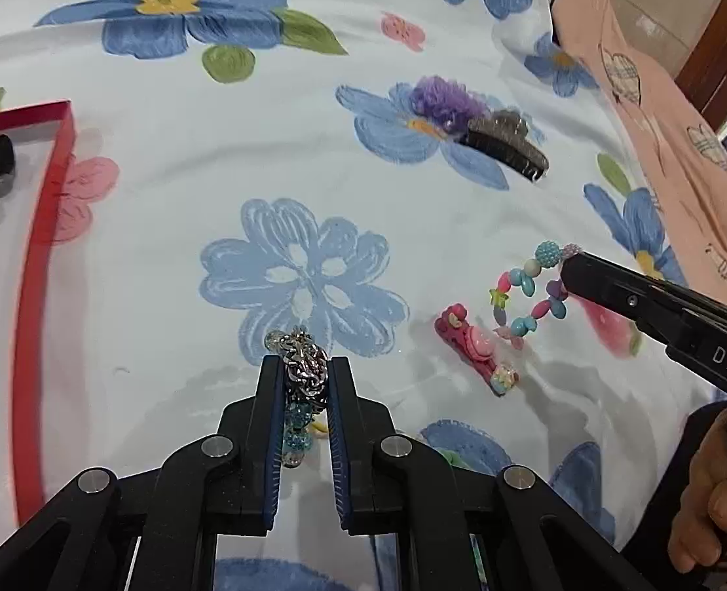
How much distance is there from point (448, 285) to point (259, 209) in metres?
0.123

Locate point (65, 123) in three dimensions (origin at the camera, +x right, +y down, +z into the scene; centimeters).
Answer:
(-17.8, -10.3, 17.9)

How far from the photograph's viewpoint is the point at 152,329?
16.7 centimetres

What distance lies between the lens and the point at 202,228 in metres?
0.204

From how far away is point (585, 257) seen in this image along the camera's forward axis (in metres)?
0.169

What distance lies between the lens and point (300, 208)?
0.237m

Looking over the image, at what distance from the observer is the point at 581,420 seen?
22.0cm

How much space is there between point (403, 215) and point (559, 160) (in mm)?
334

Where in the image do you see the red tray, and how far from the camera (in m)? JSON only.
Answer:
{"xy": [43, 255], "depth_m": 0.150}

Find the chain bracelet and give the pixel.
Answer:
[304, 370]

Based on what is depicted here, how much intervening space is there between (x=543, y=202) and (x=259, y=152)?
0.841 ft

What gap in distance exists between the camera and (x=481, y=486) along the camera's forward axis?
2.86 inches

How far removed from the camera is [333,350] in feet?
0.647

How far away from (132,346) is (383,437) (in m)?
0.129

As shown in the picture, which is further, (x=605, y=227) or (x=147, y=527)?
(x=605, y=227)

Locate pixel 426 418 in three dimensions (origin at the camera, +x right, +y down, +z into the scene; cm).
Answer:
(3.1, 6.0, 19.0)

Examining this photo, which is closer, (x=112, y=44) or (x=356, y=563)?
(x=356, y=563)

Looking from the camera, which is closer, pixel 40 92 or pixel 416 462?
pixel 416 462

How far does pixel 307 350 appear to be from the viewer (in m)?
0.120
